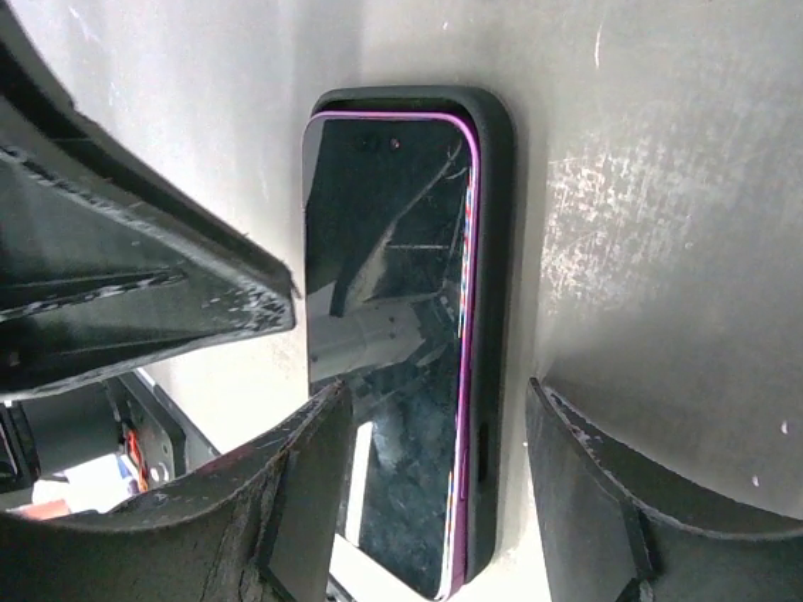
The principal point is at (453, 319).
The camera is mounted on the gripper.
How far and in which direction is the purple phone from the gripper's fingertips? Give it as x, y, z in centimeters using camera axes x right, y down, z forward.
Answer:
(-1.4, -5.9, 0.3)
